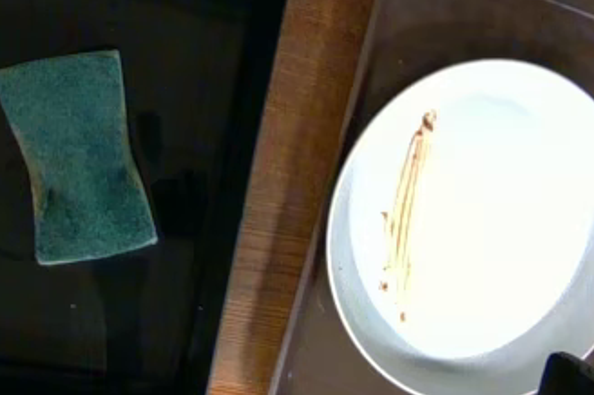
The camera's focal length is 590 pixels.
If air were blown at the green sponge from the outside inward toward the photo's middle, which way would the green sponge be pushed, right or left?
right

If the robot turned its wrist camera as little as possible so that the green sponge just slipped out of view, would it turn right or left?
right

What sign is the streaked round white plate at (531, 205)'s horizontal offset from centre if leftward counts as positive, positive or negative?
negative

